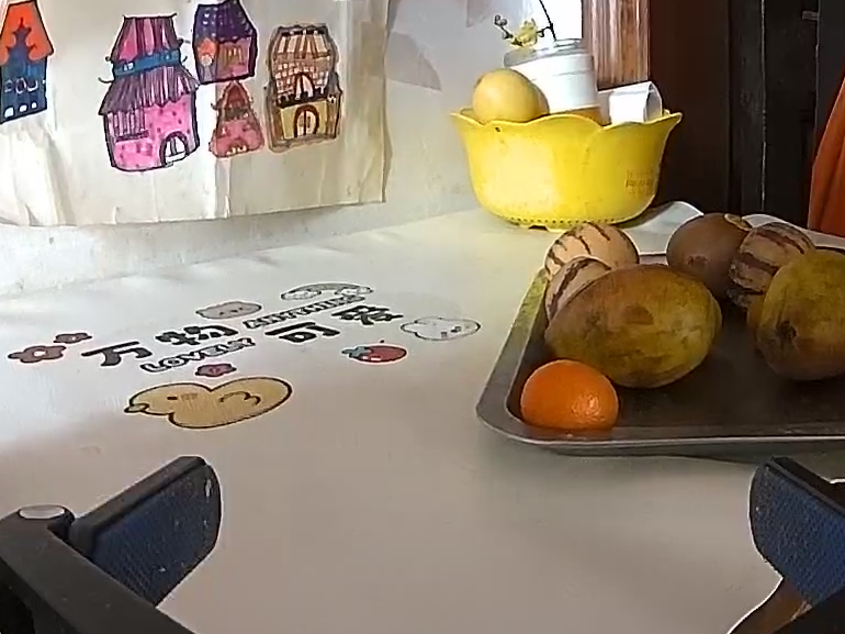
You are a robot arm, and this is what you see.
Q1. How wide is the small orange, so I know how far to open the claw?
A1. about 0.033 m

Q2. How far is the small orange from where the picture was taken?
A2. about 0.273 m

Q3. Please report the distance between the lens and the yellow bowl.
A3. about 0.673 m

